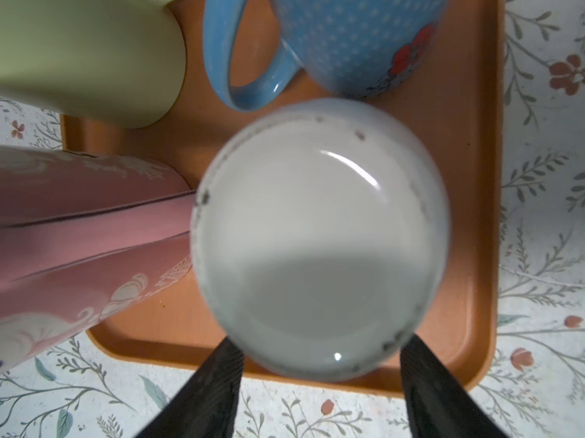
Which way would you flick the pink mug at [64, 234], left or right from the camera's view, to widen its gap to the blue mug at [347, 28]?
left
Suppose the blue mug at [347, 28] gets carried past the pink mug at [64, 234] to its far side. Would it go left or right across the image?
left
